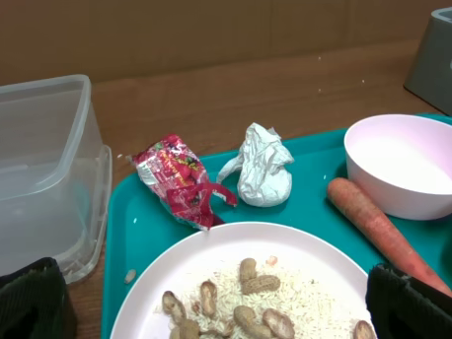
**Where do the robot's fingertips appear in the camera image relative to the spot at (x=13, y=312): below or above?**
The robot's fingertips appear above the spot at (x=13, y=312) in the camera image.

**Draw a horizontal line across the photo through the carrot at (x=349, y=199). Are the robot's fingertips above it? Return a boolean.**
False.

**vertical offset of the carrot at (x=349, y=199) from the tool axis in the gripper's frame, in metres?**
The up/down move of the end effector in its own frame that lines it up with the carrot at (x=349, y=199) is 0.079 metres down.

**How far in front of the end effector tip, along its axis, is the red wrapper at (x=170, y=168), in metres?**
The red wrapper at (x=170, y=168): 0.218 metres.

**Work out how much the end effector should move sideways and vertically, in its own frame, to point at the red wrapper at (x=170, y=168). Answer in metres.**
Aligning the claw with the red wrapper at (x=170, y=168) in the gripper's frame takes 0.047 metres to the left and 0.075 metres down.

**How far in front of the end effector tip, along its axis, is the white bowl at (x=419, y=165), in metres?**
The white bowl at (x=419, y=165): 0.215 metres.

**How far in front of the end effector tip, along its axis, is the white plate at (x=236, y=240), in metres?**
The white plate at (x=236, y=240): 0.143 metres.

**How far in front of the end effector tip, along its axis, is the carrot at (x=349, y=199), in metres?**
The carrot at (x=349, y=199): 0.165 metres.

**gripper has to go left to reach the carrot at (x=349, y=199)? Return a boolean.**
false

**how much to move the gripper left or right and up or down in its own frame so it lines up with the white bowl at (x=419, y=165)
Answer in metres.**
In the gripper frame, pointing the fingers straight at the white bowl at (x=419, y=165) calls for a shift of 0.204 metres to the right and 0.070 metres down.

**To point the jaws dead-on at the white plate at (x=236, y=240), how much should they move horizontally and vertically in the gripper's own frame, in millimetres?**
Move the gripper 17 millimetres to the right and 107 millimetres down.

